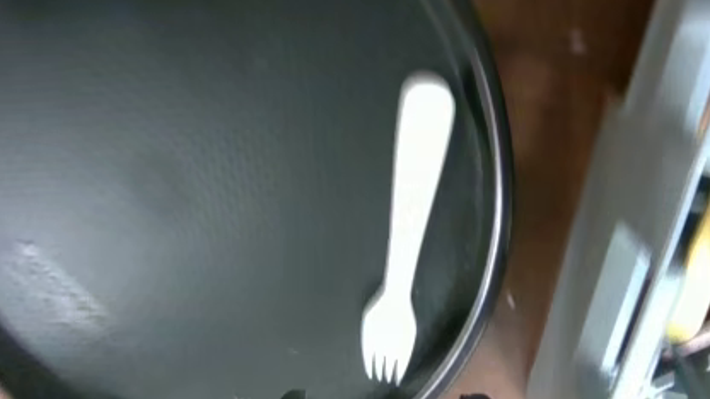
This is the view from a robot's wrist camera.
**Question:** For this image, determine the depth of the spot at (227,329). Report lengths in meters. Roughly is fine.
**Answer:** 0.32 m

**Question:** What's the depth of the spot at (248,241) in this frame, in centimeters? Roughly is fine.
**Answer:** 31 cm

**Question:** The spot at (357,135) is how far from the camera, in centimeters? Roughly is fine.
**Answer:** 27 cm

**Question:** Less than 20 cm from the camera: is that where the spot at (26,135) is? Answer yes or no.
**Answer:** no

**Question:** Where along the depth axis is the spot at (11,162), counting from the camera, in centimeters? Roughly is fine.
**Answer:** 33 cm

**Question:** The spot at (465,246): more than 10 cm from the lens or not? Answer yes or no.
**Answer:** yes

